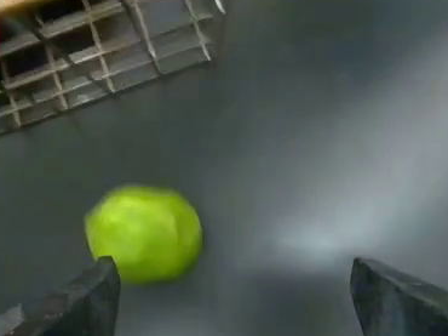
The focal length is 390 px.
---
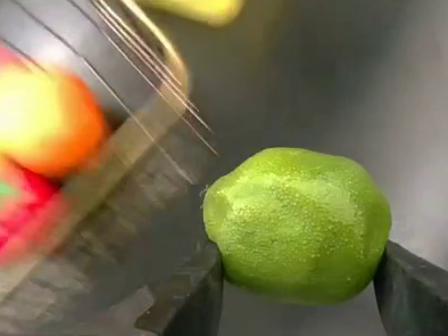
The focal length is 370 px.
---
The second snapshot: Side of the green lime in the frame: right.
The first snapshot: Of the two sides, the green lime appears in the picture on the left.
